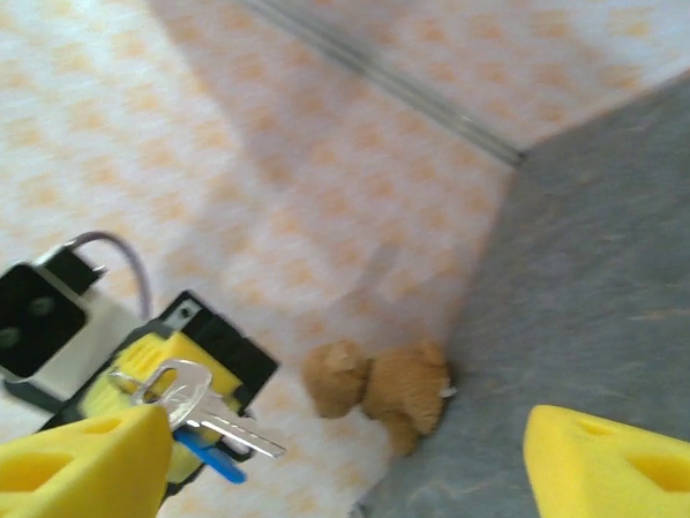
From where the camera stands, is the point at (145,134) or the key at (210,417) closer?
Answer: That would be the key at (210,417).
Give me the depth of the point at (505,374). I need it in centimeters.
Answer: It's about 59.2 centimeters away.
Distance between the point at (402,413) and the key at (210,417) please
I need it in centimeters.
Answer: Looks like 59.2 centimeters.
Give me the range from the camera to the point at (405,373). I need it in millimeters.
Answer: About 683 millimeters from the camera.
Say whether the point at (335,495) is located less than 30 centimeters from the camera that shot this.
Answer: No
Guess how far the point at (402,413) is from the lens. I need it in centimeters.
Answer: 70.3 centimeters, roughly.
